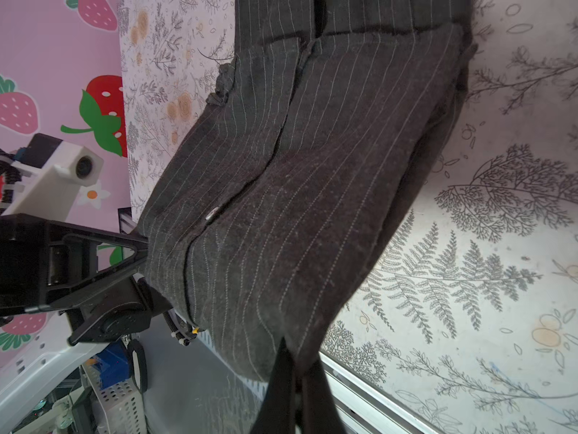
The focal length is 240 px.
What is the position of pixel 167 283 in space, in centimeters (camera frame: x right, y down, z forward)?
(-8.9, 4.6, 18.4)

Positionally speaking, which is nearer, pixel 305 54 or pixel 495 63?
pixel 495 63

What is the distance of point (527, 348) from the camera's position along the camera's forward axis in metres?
0.156

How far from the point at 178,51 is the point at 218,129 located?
7.28 inches

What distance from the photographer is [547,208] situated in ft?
0.458

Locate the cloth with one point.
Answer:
[294, 188]

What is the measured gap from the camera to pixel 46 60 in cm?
47.8

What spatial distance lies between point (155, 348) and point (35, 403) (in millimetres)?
317

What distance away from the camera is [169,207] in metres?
0.219

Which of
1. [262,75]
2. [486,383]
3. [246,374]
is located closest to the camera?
[246,374]

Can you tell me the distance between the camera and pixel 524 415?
16.3cm

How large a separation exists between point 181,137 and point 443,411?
0.448 meters

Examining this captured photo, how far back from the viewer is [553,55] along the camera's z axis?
0.129m

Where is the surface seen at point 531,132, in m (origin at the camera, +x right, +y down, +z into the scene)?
(0.147, -0.048, 0.139)

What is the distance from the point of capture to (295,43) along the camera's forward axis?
0.216 metres

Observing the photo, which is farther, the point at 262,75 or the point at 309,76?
the point at 262,75

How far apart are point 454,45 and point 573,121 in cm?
7.7

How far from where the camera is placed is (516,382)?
0.163 m
